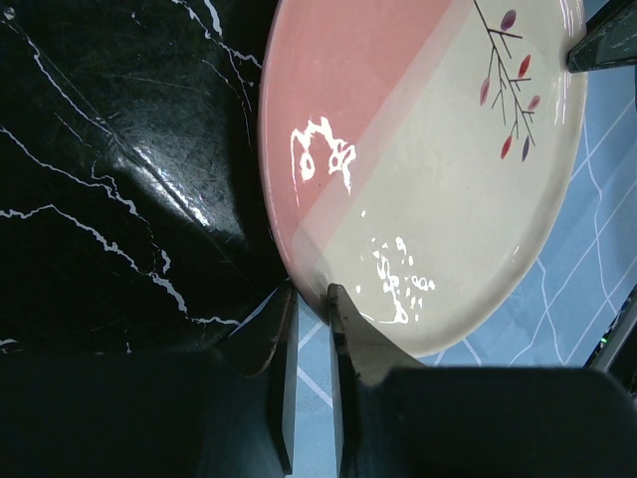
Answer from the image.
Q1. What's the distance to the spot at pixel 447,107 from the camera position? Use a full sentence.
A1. The camera sees the spot at pixel 447,107 at a depth of 6.6 inches.

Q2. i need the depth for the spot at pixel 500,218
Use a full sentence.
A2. From the viewpoint of this photo, the spot at pixel 500,218 is 8.4 inches away.

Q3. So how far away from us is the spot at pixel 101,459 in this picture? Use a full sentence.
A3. Relative to the camera, the spot at pixel 101,459 sits at a depth of 1.1 inches.

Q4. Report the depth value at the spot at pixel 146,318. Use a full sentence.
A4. Relative to the camera, the spot at pixel 146,318 sits at a depth of 5.0 inches.

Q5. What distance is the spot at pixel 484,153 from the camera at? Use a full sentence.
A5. The estimated depth of the spot at pixel 484,153 from the camera is 7.5 inches.

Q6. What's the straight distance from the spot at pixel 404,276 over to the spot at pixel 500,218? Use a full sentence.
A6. The real-world distance between the spot at pixel 404,276 and the spot at pixel 500,218 is approximately 2.9 inches.

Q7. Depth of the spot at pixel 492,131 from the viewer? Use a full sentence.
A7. Looking through the camera, the spot at pixel 492,131 is about 7.5 inches away.

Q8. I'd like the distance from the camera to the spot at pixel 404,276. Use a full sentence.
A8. From the viewpoint of this photo, the spot at pixel 404,276 is 7.1 inches away.

